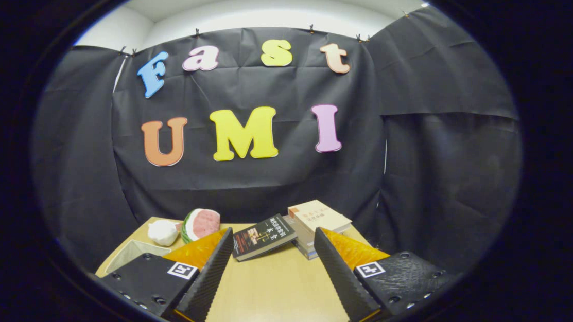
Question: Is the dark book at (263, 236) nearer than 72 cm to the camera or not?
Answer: Yes.

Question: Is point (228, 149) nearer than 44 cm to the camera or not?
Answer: No.

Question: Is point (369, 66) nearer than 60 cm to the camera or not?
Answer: No.

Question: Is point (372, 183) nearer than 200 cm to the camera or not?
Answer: Yes.

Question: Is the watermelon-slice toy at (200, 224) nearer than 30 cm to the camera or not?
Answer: No.

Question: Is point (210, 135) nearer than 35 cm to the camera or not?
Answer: No.

